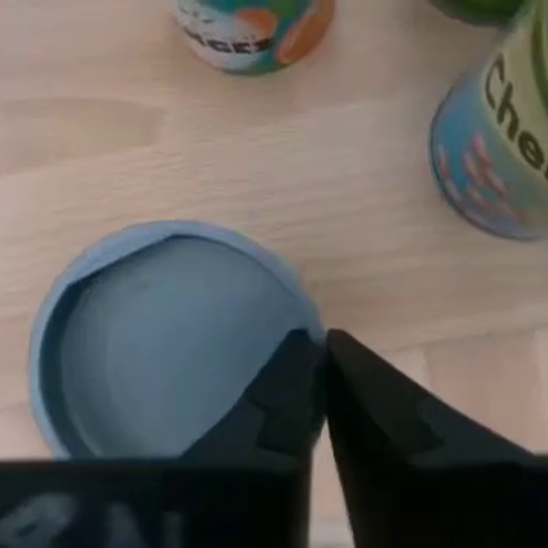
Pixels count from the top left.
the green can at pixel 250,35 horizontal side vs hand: Left.
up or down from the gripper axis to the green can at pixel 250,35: Up.
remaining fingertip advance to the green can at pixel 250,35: 3.0 inches.
